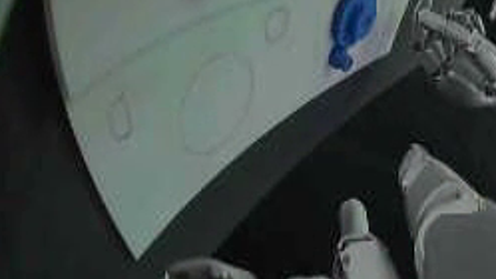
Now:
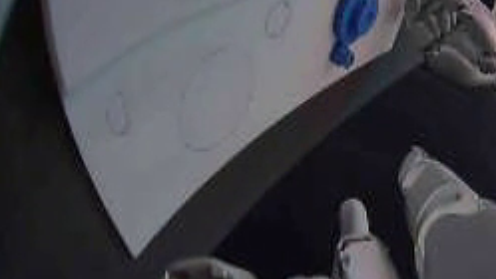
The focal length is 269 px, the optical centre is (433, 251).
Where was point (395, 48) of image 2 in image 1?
[393, 50]
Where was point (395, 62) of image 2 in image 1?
[394, 64]
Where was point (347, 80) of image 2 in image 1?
[346, 83]
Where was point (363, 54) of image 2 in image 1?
[362, 57]
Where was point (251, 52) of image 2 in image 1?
[251, 58]
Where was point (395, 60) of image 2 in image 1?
[394, 62]
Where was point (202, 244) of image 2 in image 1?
[202, 245]
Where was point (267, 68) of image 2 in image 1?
[267, 73]
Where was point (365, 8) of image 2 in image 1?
[363, 13]
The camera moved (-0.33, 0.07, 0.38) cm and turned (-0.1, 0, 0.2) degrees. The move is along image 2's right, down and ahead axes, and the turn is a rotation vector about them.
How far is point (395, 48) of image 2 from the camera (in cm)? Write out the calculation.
Match in image 1: (393, 50)
Lens distortion: too large to triangulate
Depth by eye: about 40.8 cm
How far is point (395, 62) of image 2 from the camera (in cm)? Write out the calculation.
Match in image 1: (394, 64)
Lens distortion: too large to triangulate
Depth by eye: about 44.8 cm
